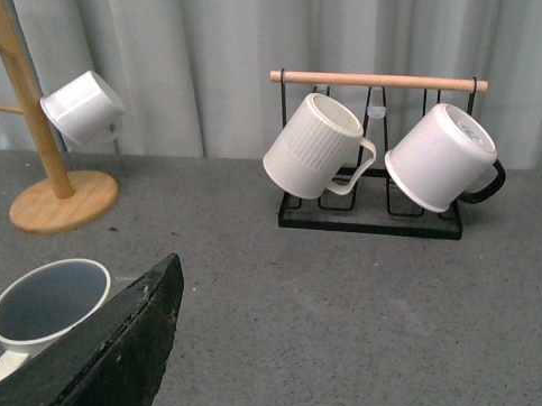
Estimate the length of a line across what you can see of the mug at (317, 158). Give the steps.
Physical span ~ 11.6 cm
Opposite edges: (292, 194), (351, 112)
Apparent span = sqrt((351 - 292)**2 + (194 - 112)**2) = 101 px
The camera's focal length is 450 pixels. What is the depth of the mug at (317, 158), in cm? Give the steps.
Depth = focal length * physical span / apparent span = 450 * 11.6 / 101 = 51.7 cm
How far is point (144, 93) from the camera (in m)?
0.649
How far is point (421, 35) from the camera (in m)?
0.629
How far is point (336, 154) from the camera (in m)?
0.485
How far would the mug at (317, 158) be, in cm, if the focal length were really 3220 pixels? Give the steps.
Depth = focal length * physical span / apparent span = 3220 * 11.6 / 101 = 369.8 cm
